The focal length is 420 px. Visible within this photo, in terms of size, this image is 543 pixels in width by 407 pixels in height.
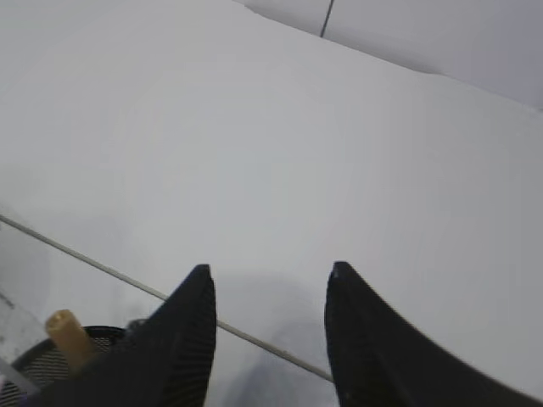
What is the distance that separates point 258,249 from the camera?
382 millimetres

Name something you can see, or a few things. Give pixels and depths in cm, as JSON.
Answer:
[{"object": "pen holder", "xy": [42, 360], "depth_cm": 19.2}]

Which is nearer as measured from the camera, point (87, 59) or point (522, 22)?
point (87, 59)

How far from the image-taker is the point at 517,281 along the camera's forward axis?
1.331ft

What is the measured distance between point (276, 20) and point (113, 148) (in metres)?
0.48

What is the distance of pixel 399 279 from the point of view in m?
0.39

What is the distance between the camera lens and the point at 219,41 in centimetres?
67.3

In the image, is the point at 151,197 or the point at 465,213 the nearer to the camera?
the point at 151,197

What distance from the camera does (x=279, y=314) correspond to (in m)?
0.34

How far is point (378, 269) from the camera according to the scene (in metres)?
0.39

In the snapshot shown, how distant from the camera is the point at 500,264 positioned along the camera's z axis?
41.9 centimetres

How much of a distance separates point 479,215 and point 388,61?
15.80 inches

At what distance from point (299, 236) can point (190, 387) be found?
1.043ft

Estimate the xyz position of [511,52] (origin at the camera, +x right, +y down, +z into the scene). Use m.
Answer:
(0.383, -0.217, 0.677)

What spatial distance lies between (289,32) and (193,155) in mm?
388

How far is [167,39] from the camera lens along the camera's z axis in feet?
2.13

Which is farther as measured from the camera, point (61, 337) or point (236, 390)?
point (236, 390)

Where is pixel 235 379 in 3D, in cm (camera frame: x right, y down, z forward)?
(-2.7, 13.6, 29.6)
